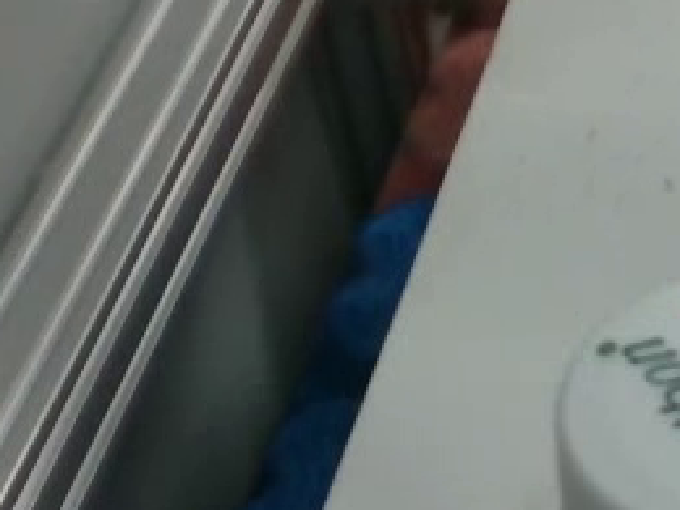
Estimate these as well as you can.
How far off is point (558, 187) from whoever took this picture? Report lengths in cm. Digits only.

62.1

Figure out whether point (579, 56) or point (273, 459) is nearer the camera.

point (579, 56)

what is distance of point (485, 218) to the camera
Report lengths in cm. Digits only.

61.8

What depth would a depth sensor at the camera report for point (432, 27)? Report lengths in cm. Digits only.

105.0

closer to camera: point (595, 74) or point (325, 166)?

point (595, 74)

